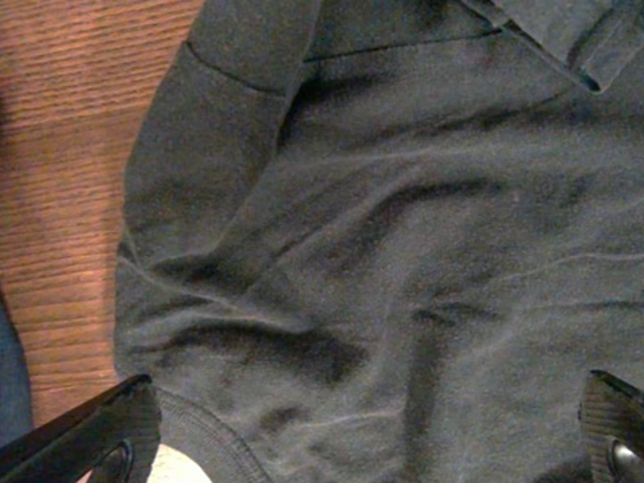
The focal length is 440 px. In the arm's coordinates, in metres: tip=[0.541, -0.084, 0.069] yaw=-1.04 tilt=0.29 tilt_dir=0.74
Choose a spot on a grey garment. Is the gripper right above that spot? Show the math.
Grey garment: at (435, 232)
Going straight down, the gripper lands at: (382, 296)
Gap right in the image ≈ 0.020 m
Gap up in the image ≈ 0.026 m
Image right, in the arm's axes = (cos(yaw), sin(yaw)) = (cos(-1.04), sin(-1.04)) = (0.506, -0.862)
Image up, in the arm's axes = (-sin(yaw), cos(yaw)) = (0.862, 0.506)
Move = gap right * image right + gap up * image up = 0.020 * (0.506, -0.862) + 0.026 * (0.862, 0.506) = (0.033, -0.004) m
Target = tip + move = (0.541, -0.084) + (0.033, -0.004) = (0.574, -0.088) m
Length of the move = sqrt(0.033^2 + (-0.004)^2) = 0.033 m
Lined up (within 0.02 m)? 0.033 >= 0.02, so no
